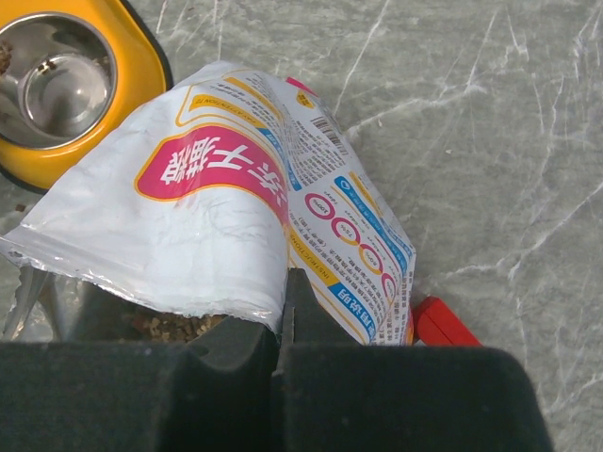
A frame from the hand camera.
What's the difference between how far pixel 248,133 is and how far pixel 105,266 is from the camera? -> roughly 0.9 inches
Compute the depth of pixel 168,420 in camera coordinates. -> roughly 1.2 inches
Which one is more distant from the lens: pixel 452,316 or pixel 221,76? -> pixel 452,316
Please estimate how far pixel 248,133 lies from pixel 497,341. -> roughly 14.2 inches
